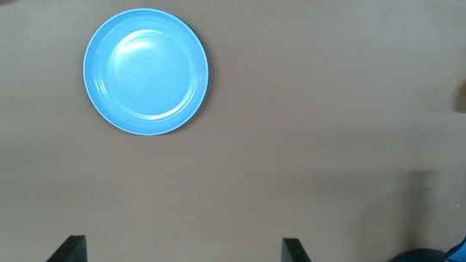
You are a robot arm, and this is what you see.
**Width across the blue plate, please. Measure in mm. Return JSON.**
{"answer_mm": 202}

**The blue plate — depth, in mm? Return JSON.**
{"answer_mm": 545}

